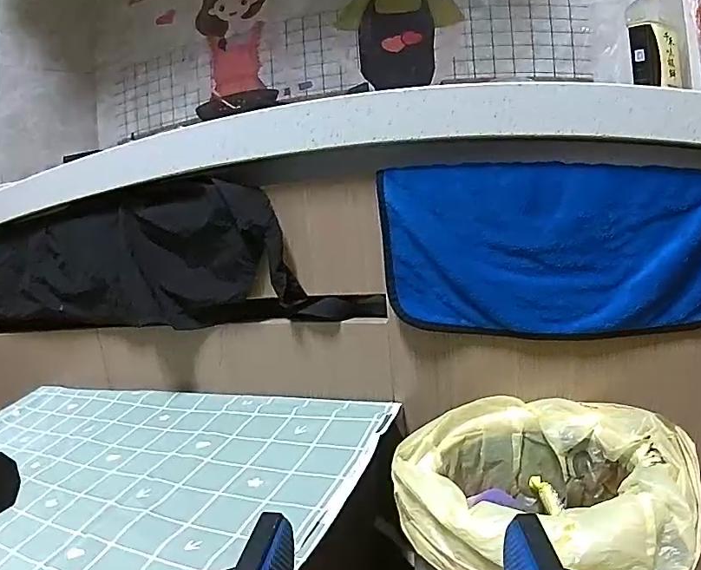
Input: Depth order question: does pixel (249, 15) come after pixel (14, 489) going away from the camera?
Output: yes
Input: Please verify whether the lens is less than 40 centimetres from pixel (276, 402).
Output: no
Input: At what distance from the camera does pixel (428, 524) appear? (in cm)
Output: about 37.9 centimetres
